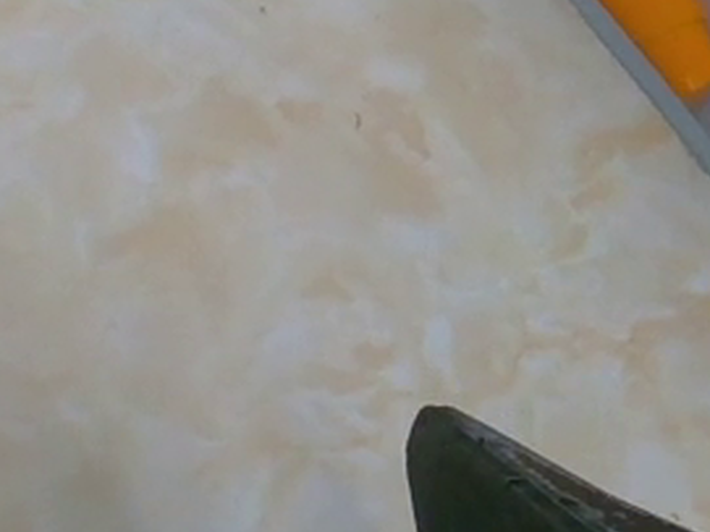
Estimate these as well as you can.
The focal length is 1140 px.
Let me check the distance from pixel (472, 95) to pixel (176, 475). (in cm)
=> about 14.0 centimetres
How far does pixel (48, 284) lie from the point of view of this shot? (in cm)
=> about 24.5 centimetres
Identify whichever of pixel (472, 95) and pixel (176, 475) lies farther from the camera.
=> pixel (472, 95)
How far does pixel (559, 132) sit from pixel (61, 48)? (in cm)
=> about 13.3 centimetres
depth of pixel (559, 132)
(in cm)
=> about 32.0 centimetres
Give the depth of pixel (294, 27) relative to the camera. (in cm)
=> about 31.0 centimetres
